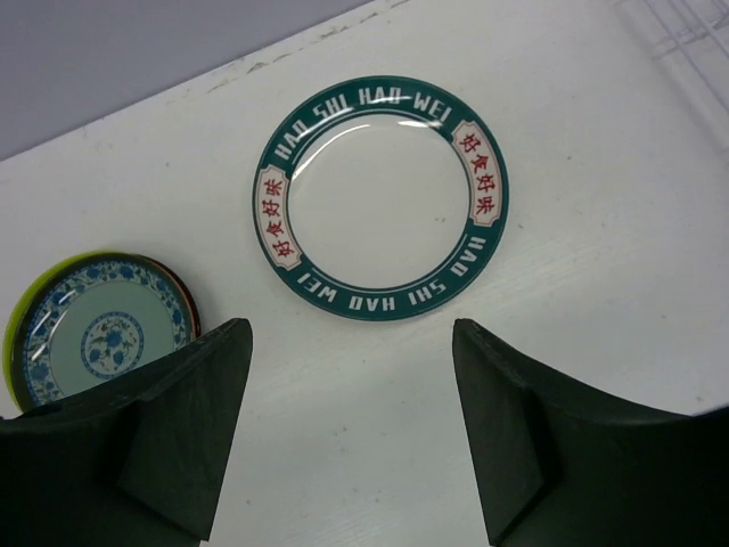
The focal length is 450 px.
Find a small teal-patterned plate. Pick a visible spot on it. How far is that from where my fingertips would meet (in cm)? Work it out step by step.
Where the fingertips would meet: at (349, 328), depth: about 14.9 cm
Small teal-patterned plate: at (112, 312), depth: about 35.6 cm
Ahead = object depth - fingertip depth = 35.6 - 14.9 = 20.7 cm
Right of the fingertips: about -20.0 cm
Down from the fingertips: about 1.1 cm
Straight-line distance = sqrt(ahead^2 + right^2 + down^2) = sqrt(20.7^2 + (-20.0)^2 + 1.1^2) = 28.8 cm
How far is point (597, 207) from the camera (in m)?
0.360
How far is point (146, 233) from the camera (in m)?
0.392
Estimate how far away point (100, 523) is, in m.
0.070
